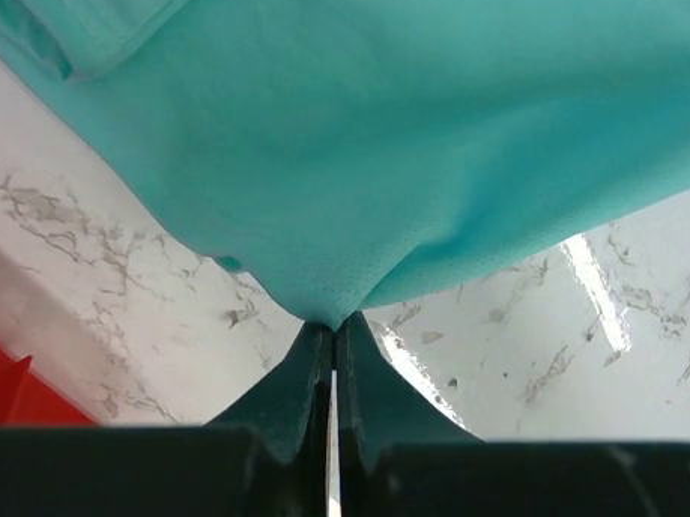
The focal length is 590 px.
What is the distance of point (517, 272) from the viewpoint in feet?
0.851

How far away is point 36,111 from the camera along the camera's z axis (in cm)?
18.4

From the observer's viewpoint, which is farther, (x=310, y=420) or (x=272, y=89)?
(x=272, y=89)

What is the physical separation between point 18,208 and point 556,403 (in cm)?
26.8

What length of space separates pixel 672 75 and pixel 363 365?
189 mm

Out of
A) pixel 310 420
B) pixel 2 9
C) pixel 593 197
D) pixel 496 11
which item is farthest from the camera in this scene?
pixel 593 197

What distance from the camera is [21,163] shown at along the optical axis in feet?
0.629

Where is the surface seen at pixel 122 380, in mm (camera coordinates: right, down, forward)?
(-93, 51, 247)

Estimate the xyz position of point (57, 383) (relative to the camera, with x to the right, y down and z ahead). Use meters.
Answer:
(-0.118, 0.051, 0.241)

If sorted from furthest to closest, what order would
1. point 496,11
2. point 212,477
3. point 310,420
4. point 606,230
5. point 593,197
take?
1. point 606,230
2. point 593,197
3. point 496,11
4. point 310,420
5. point 212,477

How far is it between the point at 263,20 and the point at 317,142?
43mm

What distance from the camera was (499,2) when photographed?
19.8cm

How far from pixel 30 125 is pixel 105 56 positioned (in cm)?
3.5

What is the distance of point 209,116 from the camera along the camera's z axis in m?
0.195

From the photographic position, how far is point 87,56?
0.575 ft

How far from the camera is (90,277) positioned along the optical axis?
219 mm

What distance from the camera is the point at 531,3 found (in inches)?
7.88

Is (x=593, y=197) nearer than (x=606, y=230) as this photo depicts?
Yes

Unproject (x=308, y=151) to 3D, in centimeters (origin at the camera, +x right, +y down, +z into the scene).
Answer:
(-1.3, -3.7, 20.4)

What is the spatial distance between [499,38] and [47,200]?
0.166 meters

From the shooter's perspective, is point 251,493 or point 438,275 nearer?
point 251,493

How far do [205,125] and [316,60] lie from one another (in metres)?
0.043

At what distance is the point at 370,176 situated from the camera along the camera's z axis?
0.202 m
